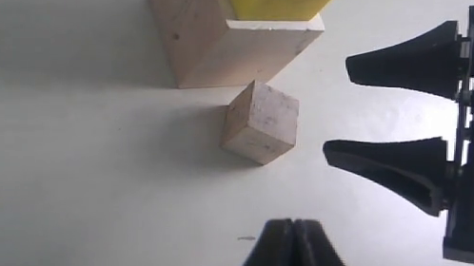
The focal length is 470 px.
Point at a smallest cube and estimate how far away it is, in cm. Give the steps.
Pixel: (261, 123)
Opposite edges: (248, 157), (276, 90)
Span in pixels = sqrt((276 - 248)**2 + (157 - 90)**2) = 73 px
Real span ~ 5.2 cm
Distance = focal length * real span / span in pixels = 470 * 5.2 / 73 = 33.5 cm
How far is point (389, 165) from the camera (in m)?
0.253
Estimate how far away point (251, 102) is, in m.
0.311
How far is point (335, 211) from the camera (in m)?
0.369
